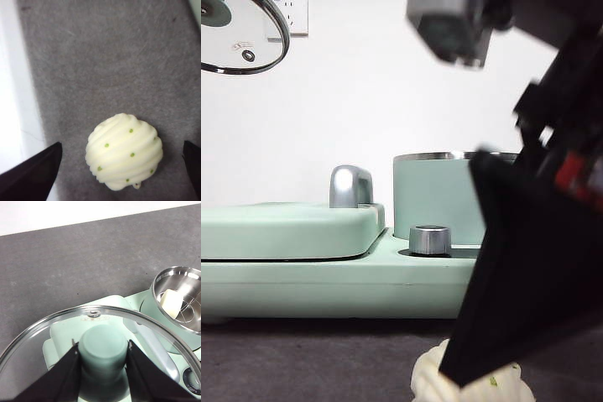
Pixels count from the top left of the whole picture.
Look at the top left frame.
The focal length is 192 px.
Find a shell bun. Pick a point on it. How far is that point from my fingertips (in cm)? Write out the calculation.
Where the fingertips would meet: at (124, 148), depth ≈ 12.3 cm
Shell bun: at (124, 156), depth ≈ 13.0 cm
Forward = object depth - fingertip depth = 13.0 - 12.3 = 0.7 cm
Right of the fingertips ≈ 0.0 cm
Down from the fingertips ≈ 0.8 cm
Total distance = sqrt(forward^2 + right^2 + down^2) = sqrt(0.7^2 + 0.0^2 + 0.8^2) = 1.1 cm
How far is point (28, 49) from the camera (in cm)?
17.5
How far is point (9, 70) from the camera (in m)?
0.171
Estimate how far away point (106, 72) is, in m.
0.175
